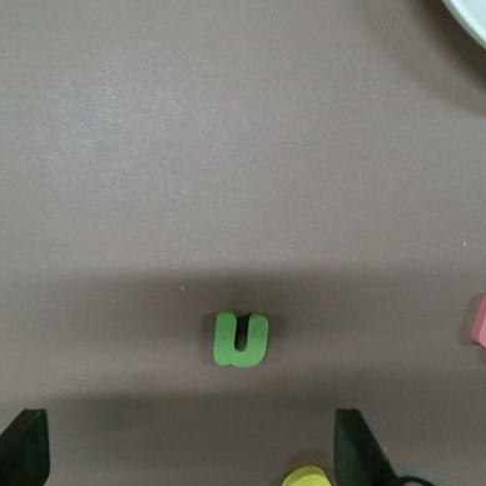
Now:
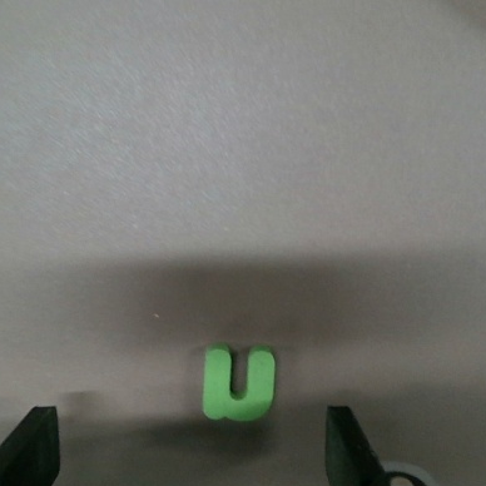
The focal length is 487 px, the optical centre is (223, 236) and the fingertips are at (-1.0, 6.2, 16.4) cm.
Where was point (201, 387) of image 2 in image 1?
[212, 342]
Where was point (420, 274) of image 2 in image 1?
[377, 267]
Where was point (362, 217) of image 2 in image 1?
[337, 222]
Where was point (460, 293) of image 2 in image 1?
[406, 282]
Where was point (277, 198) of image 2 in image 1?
[275, 204]
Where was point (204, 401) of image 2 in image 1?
[215, 352]
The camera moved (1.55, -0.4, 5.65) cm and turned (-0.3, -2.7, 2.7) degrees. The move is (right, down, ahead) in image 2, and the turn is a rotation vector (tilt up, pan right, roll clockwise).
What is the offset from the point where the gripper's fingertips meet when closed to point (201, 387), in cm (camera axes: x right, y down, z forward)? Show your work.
Match in image 1: (212, 342)
Lens distortion: small
Corrected for the turn = (212, 342) rotated by (0.3, 2.7, -2.7) degrees = (240, 339)
Disparity in y = 339 - 387 = -48 px
Pixels from centre = 339 - 236 = 103 px
Depth = (focal length · move down - pixels from centre · move ahead) / disparity = (487 · (-0.4) - 103 · 5.65) / (-48) = (-194.8 - 581.95) / (-48) = -776.75 / (-48) = 16.2 cm
Right of the camera = (x - centre x) · depth / focal length = (201 - 223) · 16.2 / 487 = -0.7 cm
Down from the camera = (y - centre y) · depth / focal length = (387 - 236) · 16.2 / 487 = 5.0 cm
From the fingertips = (right, down, depth) - fingertips = (-0.7, 5.0, 16.2) - (-1.0, 6.2, 16.4) = (0.3, -1.2, -0.2) cm
If I closed now, would that point be between the fingertips? maybe
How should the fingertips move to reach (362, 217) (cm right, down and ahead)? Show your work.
Match in image 1: (337, 222)
Lens distortion: small
Corrected for the turn = (337, 222) rotated by (0.3, 2.7, -2.7) degrees = (361, 213)
Disparity in y = 213 - 217 = -4 px, too small to triangulate
Depth ≈ 16.5 cm
Right of the camera = (x - centre x) · depth / focal length = (362 - 223) · 16.5 / 487 = 4.7 cm
Down from the camera = (y - centre y) · depth / focal length = (217 - 236) · 16.5 / 487 = -0.6 cm
From the fingertips = (right, down, depth) - fingertips = (4.7, -0.6, 16.5) - (-1.0, 6.2, 16.4) = (5.7, -6.8, 0.1) cm
If I closed now, would that point be between the fingertips? no
